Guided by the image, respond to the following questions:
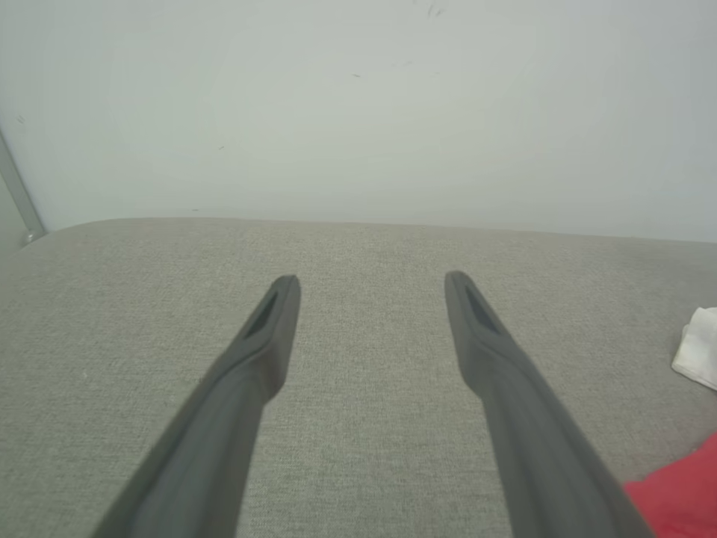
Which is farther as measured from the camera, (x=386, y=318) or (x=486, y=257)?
(x=486, y=257)

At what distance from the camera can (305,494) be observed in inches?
7.84

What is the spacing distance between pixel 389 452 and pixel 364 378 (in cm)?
5.4

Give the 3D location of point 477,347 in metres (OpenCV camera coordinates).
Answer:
(0.025, 0.017, 0.077)

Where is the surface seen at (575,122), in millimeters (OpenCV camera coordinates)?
(340, -231, 539)

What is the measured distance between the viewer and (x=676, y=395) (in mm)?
243

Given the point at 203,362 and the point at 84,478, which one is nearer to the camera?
the point at 84,478

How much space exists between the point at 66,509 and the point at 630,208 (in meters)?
0.805

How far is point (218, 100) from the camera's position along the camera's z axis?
54.6 centimetres

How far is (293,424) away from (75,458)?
12.1 centimetres

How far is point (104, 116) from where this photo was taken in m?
0.565

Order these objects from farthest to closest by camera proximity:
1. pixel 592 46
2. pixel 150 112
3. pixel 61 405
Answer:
pixel 150 112 > pixel 592 46 > pixel 61 405

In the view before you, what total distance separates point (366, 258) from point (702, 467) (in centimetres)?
29.9

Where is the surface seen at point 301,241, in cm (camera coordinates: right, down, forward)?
(-6.4, -3.1, 41.9)

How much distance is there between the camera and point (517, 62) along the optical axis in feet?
1.633

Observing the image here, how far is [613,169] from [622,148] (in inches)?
1.42

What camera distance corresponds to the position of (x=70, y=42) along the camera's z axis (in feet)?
1.665

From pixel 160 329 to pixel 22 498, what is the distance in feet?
0.411

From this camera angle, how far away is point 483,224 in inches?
25.10

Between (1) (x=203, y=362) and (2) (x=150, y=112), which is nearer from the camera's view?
(1) (x=203, y=362)

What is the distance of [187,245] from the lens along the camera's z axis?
409mm

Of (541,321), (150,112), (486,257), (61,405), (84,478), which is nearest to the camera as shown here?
(84,478)

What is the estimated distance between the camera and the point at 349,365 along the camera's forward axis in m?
0.265
